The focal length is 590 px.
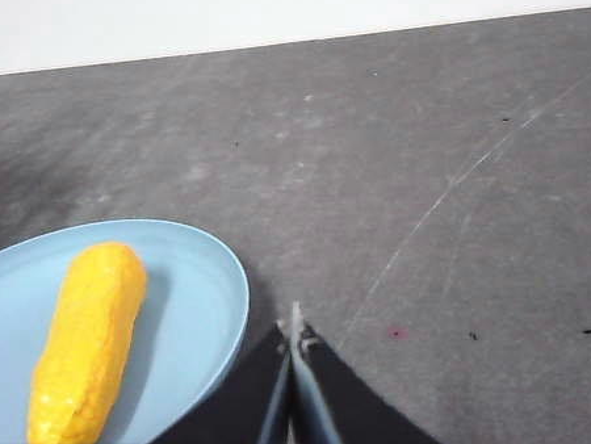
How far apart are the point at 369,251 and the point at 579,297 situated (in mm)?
115

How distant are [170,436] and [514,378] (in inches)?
8.56

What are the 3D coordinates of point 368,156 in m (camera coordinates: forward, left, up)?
(0.457, -0.056, 0.050)

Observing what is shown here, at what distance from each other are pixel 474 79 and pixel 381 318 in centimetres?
33.3

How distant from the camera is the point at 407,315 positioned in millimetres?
305

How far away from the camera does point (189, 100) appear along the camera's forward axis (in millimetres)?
622

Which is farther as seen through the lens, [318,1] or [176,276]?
[318,1]

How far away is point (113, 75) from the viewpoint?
2.409 feet

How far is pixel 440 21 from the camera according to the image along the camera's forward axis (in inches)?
27.88

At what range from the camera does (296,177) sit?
448 mm

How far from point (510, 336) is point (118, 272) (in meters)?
0.199

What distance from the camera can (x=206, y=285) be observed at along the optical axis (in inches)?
13.48

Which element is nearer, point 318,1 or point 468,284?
point 468,284

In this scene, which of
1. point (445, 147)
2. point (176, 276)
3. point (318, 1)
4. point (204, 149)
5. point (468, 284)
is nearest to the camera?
point (468, 284)

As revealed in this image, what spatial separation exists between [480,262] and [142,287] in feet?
0.619

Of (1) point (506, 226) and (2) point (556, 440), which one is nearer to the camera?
(2) point (556, 440)

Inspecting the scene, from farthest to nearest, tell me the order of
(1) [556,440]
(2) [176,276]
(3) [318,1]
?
(3) [318,1] → (2) [176,276] → (1) [556,440]

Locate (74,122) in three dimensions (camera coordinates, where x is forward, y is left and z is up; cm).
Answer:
(61.4, 22.9, 10.3)

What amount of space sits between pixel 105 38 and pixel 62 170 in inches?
12.27

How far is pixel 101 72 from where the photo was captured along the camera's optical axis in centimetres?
75.3

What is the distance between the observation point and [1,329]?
1.105ft

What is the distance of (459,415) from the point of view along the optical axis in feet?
0.824

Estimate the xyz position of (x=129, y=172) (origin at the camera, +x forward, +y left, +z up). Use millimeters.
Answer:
(497, 140, 41)
